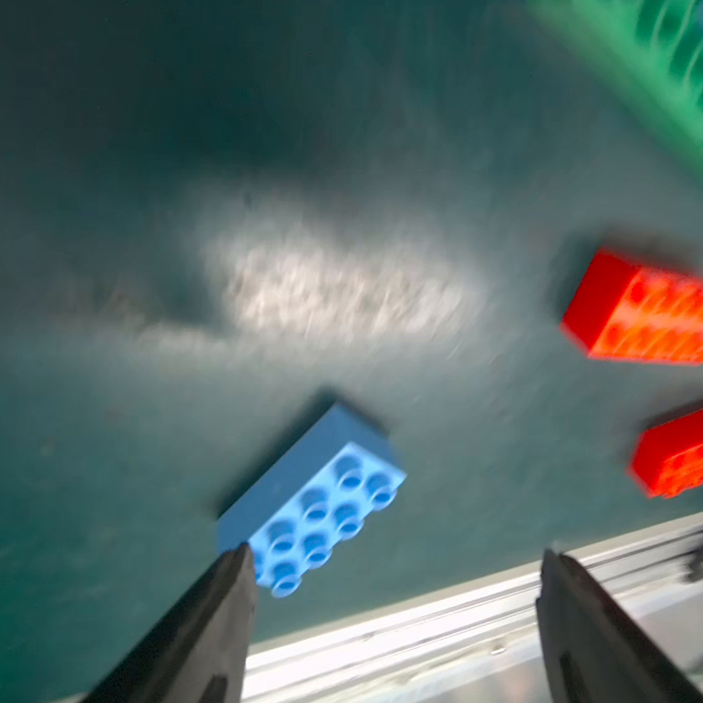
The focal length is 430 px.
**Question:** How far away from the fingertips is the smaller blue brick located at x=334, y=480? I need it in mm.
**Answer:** 50 mm

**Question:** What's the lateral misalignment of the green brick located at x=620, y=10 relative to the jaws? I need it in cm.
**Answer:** right by 4.9 cm

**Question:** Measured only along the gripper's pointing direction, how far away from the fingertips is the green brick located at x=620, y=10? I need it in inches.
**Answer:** 2.1 in

